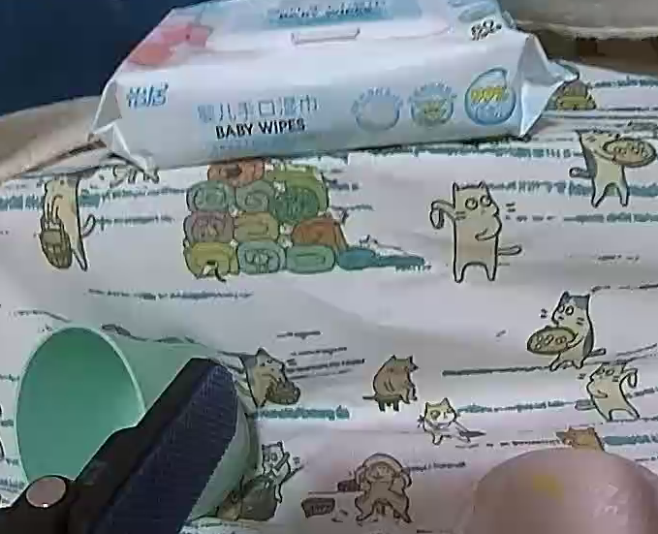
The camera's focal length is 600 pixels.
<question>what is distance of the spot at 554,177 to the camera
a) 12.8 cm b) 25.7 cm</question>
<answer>b</answer>
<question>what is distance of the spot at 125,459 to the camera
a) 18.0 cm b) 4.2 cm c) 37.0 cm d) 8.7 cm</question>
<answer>d</answer>
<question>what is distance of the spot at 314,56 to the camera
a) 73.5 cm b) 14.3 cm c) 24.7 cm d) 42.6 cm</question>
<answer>c</answer>
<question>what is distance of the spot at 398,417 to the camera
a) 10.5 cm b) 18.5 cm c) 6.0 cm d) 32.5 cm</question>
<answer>d</answer>
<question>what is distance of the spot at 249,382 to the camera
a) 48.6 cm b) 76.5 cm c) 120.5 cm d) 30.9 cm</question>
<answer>d</answer>
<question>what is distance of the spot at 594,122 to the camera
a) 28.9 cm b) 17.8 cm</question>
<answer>a</answer>
